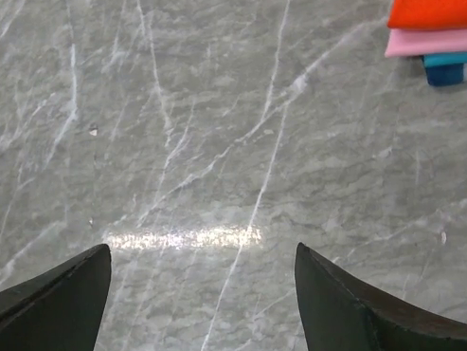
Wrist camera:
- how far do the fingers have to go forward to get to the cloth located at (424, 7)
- 0.189 m
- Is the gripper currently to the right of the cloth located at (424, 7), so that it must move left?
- no
